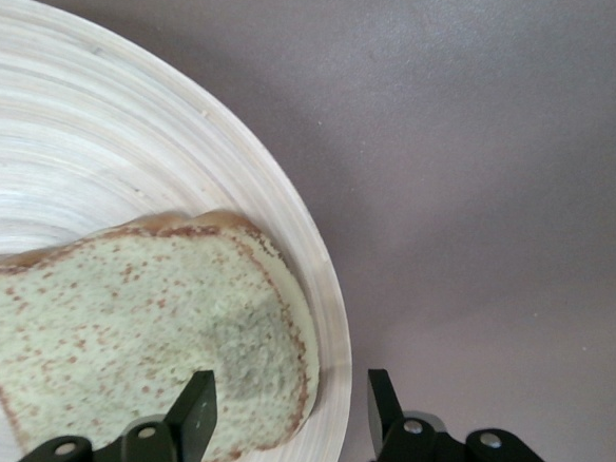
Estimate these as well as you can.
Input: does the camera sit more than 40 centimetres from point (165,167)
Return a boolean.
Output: False
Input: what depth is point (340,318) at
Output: Approximately 16.7 centimetres.
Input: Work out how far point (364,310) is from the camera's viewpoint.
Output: Approximately 20.3 centimetres.
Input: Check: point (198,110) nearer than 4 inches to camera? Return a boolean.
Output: False
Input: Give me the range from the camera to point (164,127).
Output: Approximately 15.9 centimetres.
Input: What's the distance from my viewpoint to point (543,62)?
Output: Approximately 17.7 centimetres.
